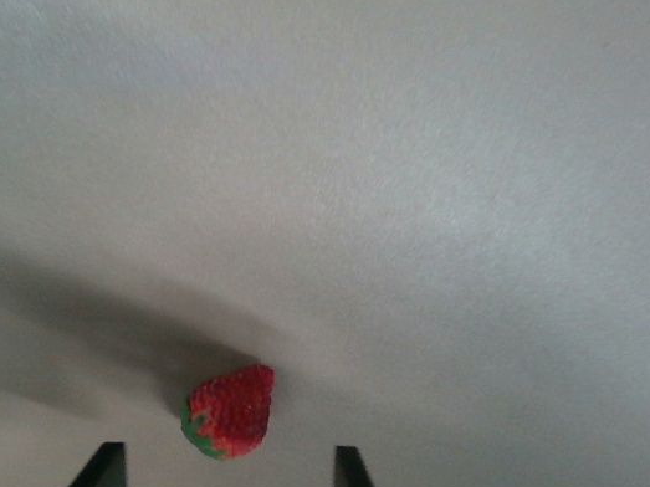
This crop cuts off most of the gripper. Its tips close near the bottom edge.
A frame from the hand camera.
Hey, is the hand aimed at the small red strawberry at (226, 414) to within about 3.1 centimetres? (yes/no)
yes
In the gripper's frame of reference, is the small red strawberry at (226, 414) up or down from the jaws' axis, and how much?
2.0 centimetres up
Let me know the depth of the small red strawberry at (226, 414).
17.4 centimetres
